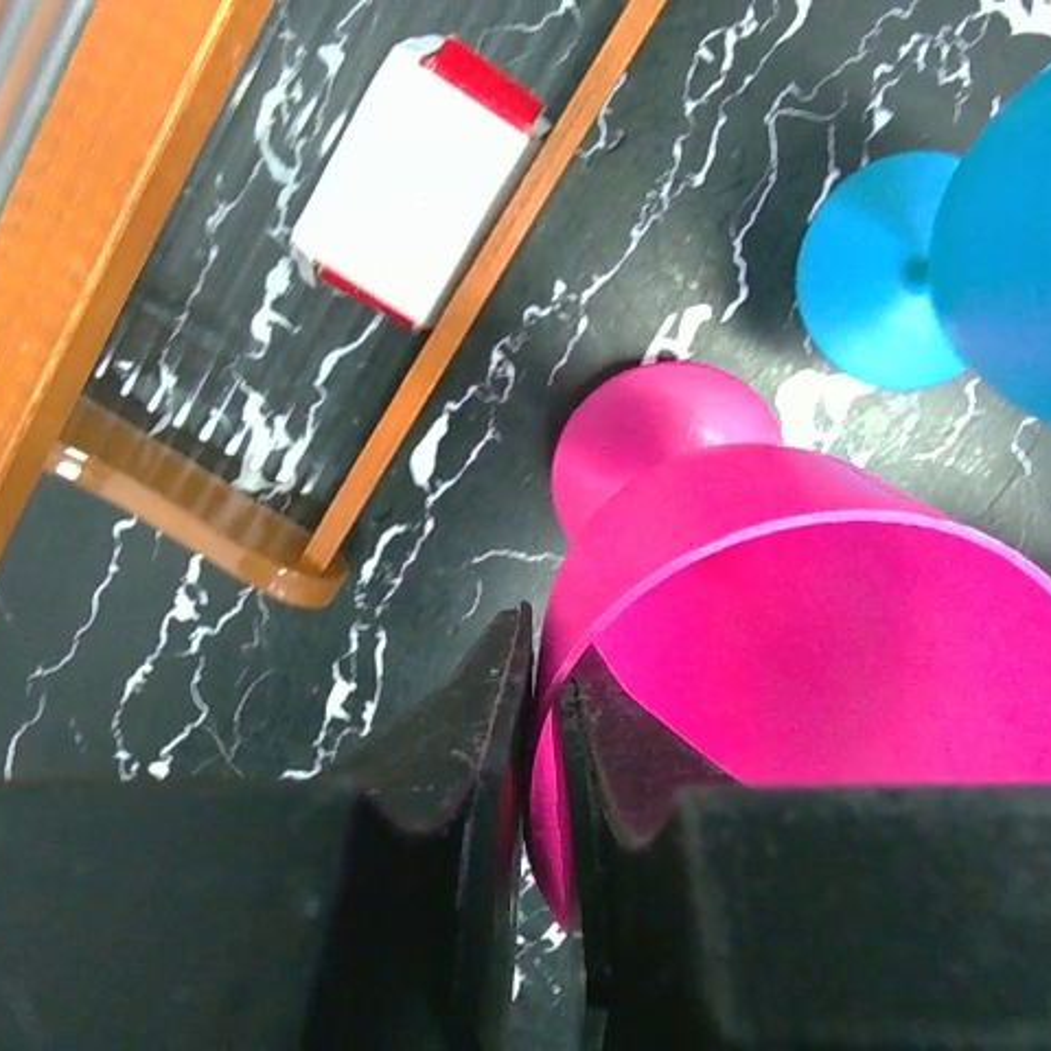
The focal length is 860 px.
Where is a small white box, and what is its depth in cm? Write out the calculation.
Location: (443, 132)
Edge pixels: (348, 292), (485, 60)
Size in pixels = √((485 - 348)² + (292 - 60)²) = 269 px
True size ≈ 7.9 cm
Distance = focal length · true size / size in pixels = 860 · 7.9 / 269 = 25.3 cm
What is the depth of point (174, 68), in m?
0.12
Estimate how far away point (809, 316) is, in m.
0.28
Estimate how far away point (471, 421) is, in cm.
29.4
